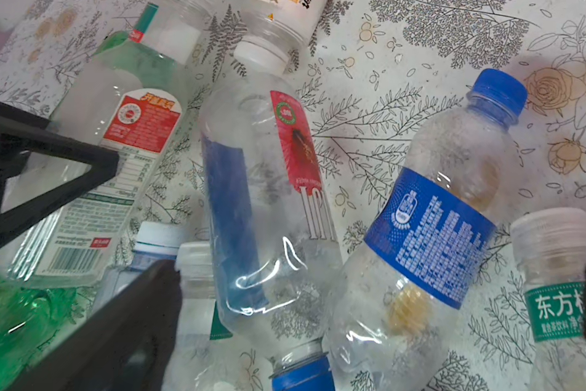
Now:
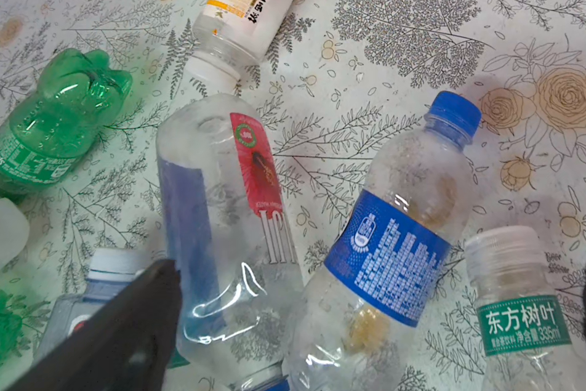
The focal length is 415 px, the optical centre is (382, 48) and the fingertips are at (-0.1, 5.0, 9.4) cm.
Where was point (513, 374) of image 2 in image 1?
[563, 363]
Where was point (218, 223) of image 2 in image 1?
[259, 201]
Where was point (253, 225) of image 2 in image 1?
[293, 202]
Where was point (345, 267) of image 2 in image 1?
[385, 244]
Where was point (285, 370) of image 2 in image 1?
[325, 346]
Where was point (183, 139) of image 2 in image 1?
[225, 119]
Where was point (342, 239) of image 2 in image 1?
[382, 216]
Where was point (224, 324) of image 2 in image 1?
[264, 297]
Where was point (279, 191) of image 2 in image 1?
[318, 170]
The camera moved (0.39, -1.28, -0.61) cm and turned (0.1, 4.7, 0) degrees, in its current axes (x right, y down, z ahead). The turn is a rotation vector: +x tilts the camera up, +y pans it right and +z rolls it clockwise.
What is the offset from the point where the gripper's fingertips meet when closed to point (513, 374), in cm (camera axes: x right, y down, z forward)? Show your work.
Same point in image 1: (563, 363)
Lens distortion: small, but non-square pixels can throw off triangulation
Depth: about 18.1 cm
Right of the camera: about 5.7 cm
Down from the camera: about 13.3 cm
From the fingertips = (right, down, depth) - fingertips = (5.7, 13.3, 18.1) - (-0.1, 5.0, 9.4) = (5.8, 8.3, 8.7) cm
Between the fingers? no
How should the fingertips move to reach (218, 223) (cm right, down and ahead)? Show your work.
Same point in image 1: (259, 201)
Lens distortion: small, but non-square pixels can throw off triangulation
Depth: about 23.7 cm
Right of the camera: about -9.4 cm
Down from the camera: about 9.3 cm
From the fingertips = (right, down, depth) - fingertips = (-9.4, 9.3, 23.7) - (-0.1, 5.0, 9.4) = (-9.3, 4.3, 14.3) cm
Between the fingers? no
